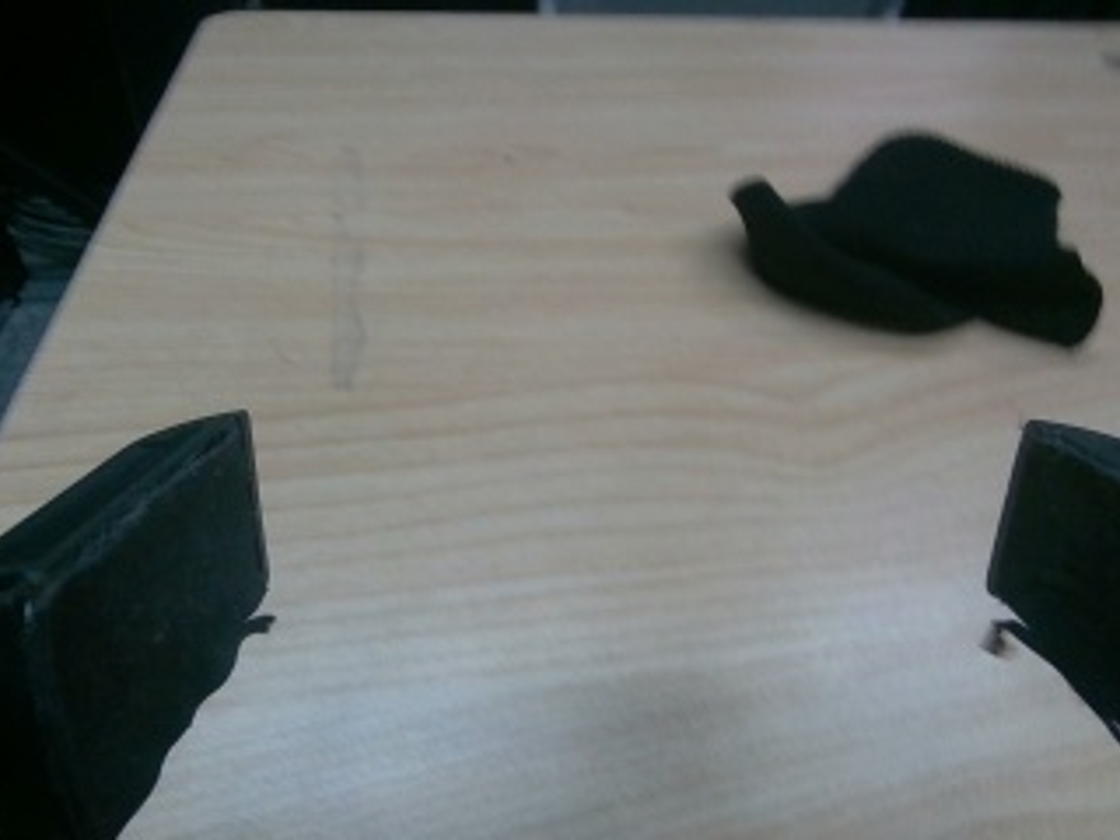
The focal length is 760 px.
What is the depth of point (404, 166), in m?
0.300
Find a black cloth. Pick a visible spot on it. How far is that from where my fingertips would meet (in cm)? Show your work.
Where the fingertips would meet: at (621, 471), depth: about 11.4 cm
Black cloth: at (925, 253), depth: about 23.4 cm
Forward = object depth - fingertip depth = 23.4 - 11.4 = 12.0 cm
Right of the fingertips: about 10.4 cm
Down from the fingertips: about -5.9 cm
Straight-line distance = sqrt(forward^2 + right^2 + down^2) = sqrt(12.0^2 + 10.4^2 + (-5.9)^2) = 16.9 cm
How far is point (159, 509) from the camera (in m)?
0.070
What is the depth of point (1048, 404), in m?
0.213
